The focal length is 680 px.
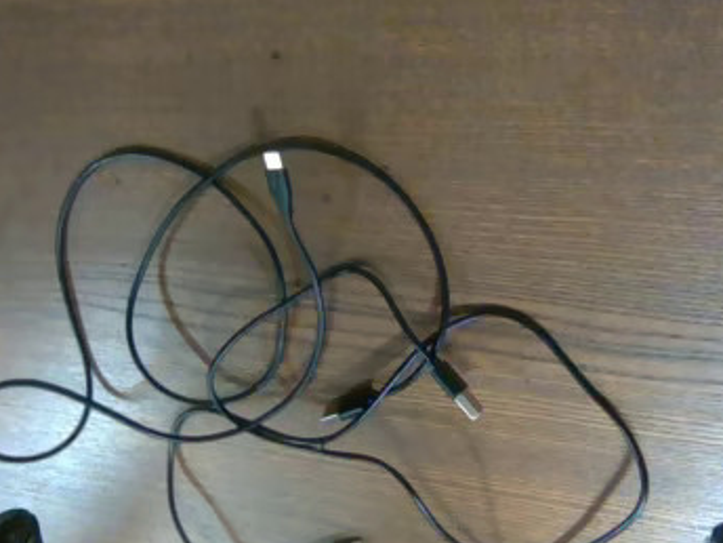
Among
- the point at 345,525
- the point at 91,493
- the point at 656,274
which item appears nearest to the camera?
the point at 656,274

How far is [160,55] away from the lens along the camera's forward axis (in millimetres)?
333

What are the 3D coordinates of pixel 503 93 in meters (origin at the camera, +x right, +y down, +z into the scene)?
(0.059, -0.073, 0.284)

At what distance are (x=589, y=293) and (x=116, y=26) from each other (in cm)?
25.6

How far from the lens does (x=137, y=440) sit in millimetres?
407

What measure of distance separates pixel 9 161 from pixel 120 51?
9.9 centimetres

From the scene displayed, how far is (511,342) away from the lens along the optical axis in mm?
311

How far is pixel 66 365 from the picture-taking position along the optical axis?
410 millimetres

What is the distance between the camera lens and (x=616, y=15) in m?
0.26

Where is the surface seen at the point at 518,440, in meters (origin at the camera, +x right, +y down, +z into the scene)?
(0.075, 0.082, 0.323)

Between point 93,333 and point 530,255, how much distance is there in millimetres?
253

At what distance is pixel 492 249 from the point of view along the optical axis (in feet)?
0.99

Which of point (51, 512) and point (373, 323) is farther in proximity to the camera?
point (51, 512)

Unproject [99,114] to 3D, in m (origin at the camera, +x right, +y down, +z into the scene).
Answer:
(-0.133, -0.079, 0.354)

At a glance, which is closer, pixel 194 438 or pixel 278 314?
pixel 278 314

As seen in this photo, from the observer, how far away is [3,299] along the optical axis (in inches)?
16.25

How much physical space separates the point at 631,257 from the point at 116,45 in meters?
0.26

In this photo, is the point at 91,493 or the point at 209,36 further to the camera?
the point at 91,493

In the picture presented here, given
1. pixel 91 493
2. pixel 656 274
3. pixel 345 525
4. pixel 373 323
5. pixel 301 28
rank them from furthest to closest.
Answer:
pixel 91 493
pixel 345 525
pixel 373 323
pixel 301 28
pixel 656 274

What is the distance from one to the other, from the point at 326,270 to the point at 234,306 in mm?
58

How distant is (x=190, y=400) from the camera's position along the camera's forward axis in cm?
37.8

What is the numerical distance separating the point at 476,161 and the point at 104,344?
0.24 m

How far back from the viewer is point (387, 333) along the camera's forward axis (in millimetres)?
332
